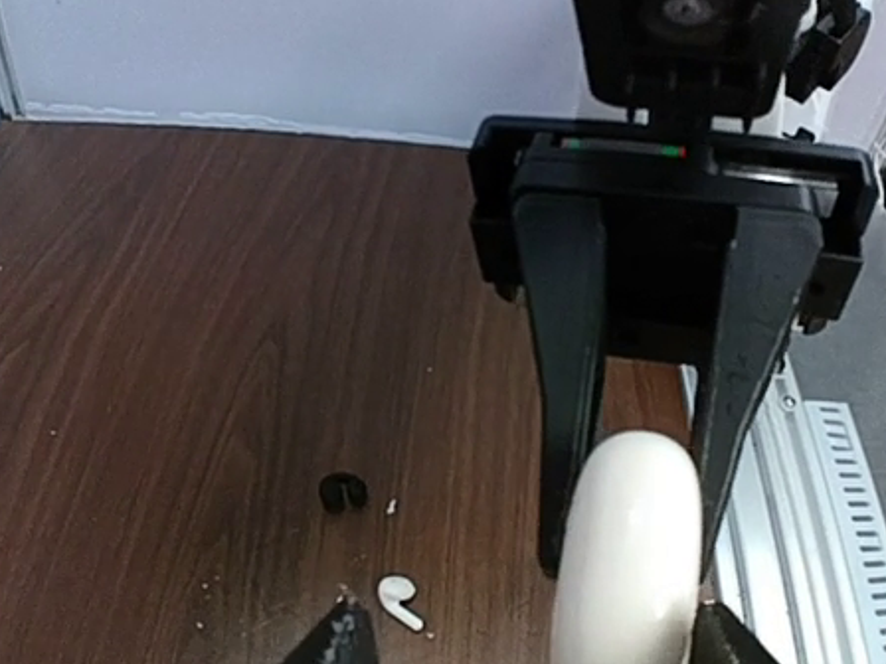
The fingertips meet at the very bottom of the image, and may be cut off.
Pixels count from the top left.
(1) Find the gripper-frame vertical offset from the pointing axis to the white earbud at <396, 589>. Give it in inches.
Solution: Down by 7.0 inches.
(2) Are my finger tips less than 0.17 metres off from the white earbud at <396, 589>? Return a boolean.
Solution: False
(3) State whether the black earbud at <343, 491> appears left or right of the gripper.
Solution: Left.
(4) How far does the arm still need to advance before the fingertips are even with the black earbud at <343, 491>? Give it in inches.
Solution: Approx. 8.2 inches.
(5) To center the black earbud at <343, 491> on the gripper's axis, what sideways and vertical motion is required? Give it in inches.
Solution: Left by 4.1 inches, then down by 6.2 inches.
